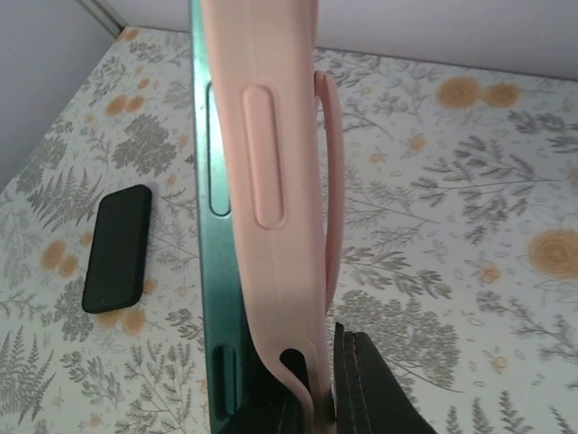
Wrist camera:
20 mm — is point (292, 143) closer than that to the camera? No.
Is point (415, 50) less than 610 mm away from where the picture was taken? Yes.
Which is more close to camera, point (490, 281) or point (185, 278)? The nearer one is point (490, 281).
Estimate the distance between the camera and point (350, 215). About 366 mm.
What distance separates point (387, 268) from the camera? I'd say 330 mm.
Along the viewing direction, how far away is point (180, 138)? Point (180, 138) sits about 518 mm away.
Give me the direct distance from point (387, 268) to point (292, 143). Approximately 299 mm.
